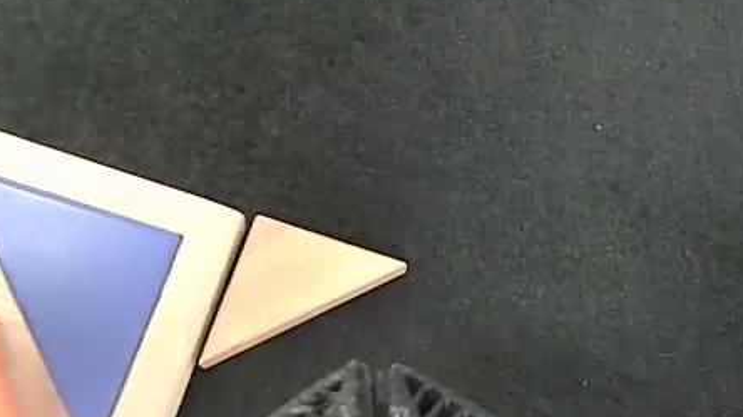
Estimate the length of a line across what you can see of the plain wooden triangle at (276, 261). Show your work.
Actual size ≈ 2.6 cm
Edges: (255, 216), (305, 320)
Size in pixels = √((305 − 255)² + (320 − 216)²) = 115 px
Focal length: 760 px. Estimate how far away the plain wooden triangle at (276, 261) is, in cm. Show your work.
Distance = focal length × actual size ÷ size in pixels = 760 × 2.6 ÷ 115 = 17.2 cm
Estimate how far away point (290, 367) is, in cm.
16.8
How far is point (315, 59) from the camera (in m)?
0.19
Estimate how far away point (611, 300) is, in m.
0.18
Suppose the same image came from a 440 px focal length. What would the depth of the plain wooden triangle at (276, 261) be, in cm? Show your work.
Distance = focal length × actual size ÷ size in pixels = 440 × 2.6 ÷ 115 = 9.9 cm
